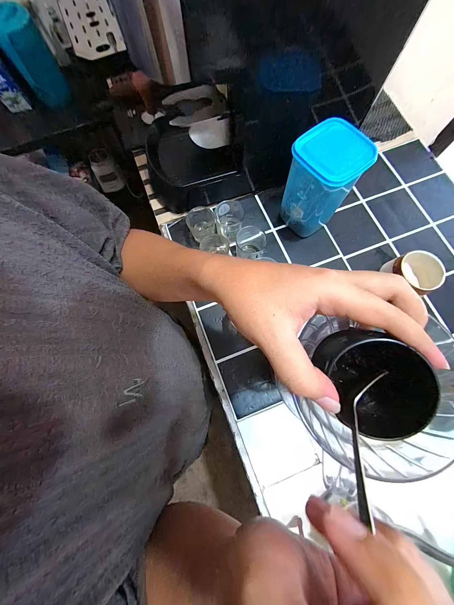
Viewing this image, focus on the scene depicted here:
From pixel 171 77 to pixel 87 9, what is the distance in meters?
0.424

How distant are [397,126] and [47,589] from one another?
0.851m

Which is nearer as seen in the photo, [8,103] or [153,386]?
[153,386]

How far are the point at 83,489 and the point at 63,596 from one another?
50mm

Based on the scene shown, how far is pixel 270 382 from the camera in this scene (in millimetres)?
390

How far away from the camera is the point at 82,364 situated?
6.86 inches

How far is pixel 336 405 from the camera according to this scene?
5.58 inches

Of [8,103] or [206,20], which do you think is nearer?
[206,20]

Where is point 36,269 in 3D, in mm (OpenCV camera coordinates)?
(-140, -24, 170)

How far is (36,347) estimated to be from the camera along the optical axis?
0.499 feet

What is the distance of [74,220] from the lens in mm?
229

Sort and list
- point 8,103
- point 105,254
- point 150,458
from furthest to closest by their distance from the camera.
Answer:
point 8,103
point 105,254
point 150,458

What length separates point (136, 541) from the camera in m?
0.200

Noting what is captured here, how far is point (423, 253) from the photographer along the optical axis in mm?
375

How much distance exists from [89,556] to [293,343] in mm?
193

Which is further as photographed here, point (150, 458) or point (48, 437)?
point (150, 458)

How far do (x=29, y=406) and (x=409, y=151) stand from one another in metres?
0.758

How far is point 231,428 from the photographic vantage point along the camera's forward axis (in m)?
0.373

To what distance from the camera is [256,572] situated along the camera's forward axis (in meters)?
0.092

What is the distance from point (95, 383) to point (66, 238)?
0.453 feet

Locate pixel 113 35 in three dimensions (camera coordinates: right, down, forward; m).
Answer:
(-0.297, -0.696, 0.603)

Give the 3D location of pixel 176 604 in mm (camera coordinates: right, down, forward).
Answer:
(-44, 268, 205)

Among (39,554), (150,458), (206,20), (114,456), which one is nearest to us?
(39,554)
